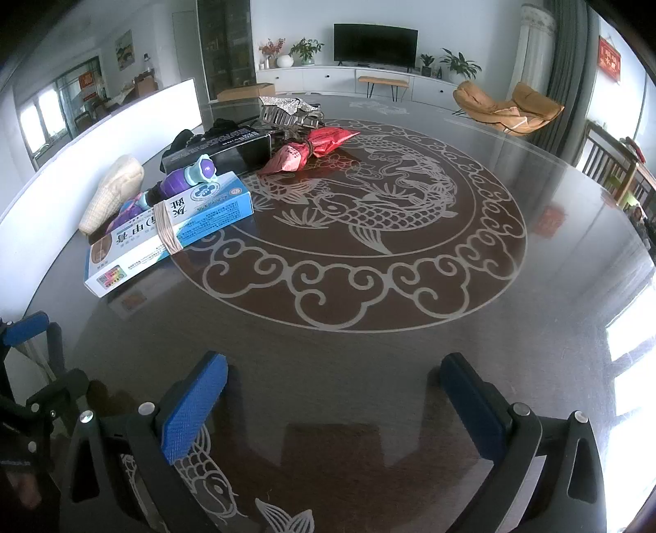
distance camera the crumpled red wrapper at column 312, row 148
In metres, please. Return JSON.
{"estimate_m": 0.229}
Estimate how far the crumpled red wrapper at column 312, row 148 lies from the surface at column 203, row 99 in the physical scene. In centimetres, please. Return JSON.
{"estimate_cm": 395.7}
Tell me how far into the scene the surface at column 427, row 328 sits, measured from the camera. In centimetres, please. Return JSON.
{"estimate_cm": 13.6}
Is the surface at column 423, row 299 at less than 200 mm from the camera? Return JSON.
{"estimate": true}
